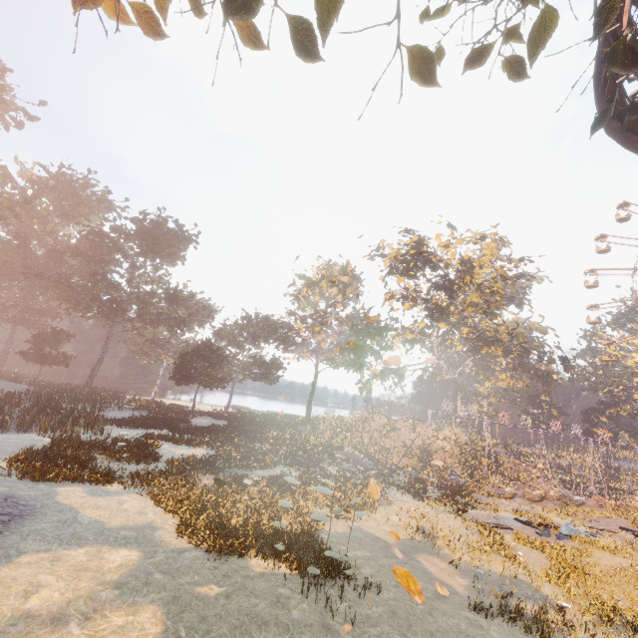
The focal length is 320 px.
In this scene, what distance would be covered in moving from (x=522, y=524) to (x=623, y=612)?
35.5ft

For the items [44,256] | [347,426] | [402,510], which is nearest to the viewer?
[402,510]

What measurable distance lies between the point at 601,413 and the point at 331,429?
4723cm

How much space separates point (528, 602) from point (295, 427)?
3350 centimetres

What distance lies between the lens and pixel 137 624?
5.82 m

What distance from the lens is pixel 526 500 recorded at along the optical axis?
1152 inches

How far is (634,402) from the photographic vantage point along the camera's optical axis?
74.9 meters

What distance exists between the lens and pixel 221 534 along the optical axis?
903 cm

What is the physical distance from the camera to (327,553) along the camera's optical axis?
7.37 metres

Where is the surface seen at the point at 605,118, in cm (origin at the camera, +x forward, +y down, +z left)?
(591, -372, -531)

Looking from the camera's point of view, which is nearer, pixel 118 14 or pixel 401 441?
pixel 118 14

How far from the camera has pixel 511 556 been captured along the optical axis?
1270cm

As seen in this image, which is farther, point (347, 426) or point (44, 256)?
point (44, 256)

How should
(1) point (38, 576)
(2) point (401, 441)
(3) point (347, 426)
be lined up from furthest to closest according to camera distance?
1. (3) point (347, 426)
2. (2) point (401, 441)
3. (1) point (38, 576)

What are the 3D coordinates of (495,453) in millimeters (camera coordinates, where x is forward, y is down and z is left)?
(37969, 15959, -21061)

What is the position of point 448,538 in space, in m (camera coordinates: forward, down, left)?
(13.05, 8.99, -5.28)

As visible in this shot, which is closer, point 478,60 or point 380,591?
point 478,60

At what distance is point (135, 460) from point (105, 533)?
7604mm

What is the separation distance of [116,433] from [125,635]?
19302 millimetres

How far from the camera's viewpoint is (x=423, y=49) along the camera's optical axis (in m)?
4.29

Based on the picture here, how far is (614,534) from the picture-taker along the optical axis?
21391 mm

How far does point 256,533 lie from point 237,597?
2.70 metres

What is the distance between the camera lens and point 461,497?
24188mm
